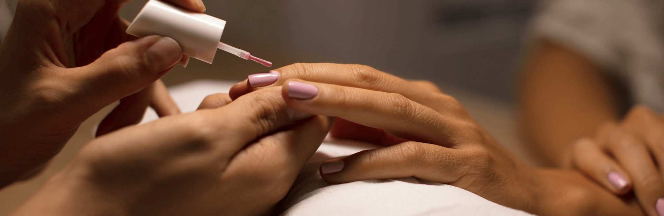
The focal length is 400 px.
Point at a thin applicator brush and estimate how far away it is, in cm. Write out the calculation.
Pixel: (241, 54)
Edges: (217, 44), (271, 65)
Size in the image = sqrt((271 - 217)^2 + (65 - 44)^2) = 58 px
Physical size: about 2.7 cm
Depth = focal length * physical size / size in the image = 400 * 2.7 / 58 = 18.6 cm
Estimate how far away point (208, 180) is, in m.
0.142
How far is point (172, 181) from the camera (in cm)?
13.8
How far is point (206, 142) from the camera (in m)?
0.139
